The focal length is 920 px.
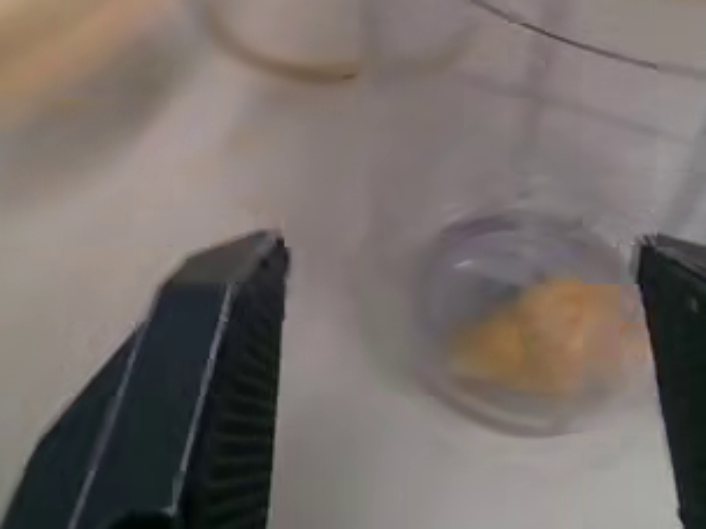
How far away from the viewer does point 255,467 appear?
7.9cm

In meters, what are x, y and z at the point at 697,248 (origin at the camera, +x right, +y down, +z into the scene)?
(0.034, -0.002, 0.091)

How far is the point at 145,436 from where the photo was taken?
0.064m

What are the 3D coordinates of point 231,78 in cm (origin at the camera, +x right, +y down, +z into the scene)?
(-5.0, -7.7, 37.6)

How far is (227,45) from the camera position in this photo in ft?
1.263

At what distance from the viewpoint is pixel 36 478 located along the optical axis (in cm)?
6.3

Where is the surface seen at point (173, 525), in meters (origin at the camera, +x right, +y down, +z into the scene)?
(-0.012, 0.017, 0.060)

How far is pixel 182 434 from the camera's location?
64 millimetres

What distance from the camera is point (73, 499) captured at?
0.061 metres

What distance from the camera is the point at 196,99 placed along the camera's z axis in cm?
36.5

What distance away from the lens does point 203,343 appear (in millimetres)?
71

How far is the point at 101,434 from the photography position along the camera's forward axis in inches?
2.56
